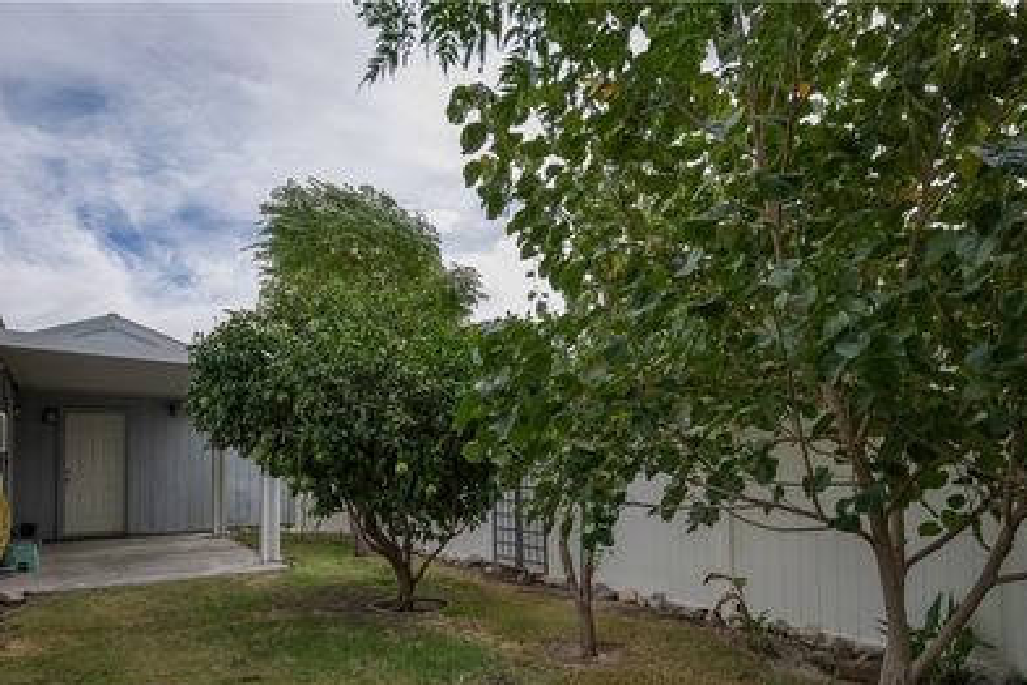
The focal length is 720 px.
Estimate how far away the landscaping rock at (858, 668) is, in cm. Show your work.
Edges: (836, 668), (880, 668)
True span ≈ 26.6 cm
Span in the image = 880 - 836 = 44 px
Depth = focal length · true span / span in the image = 720 · 26.6 / 44 = 435.3 cm
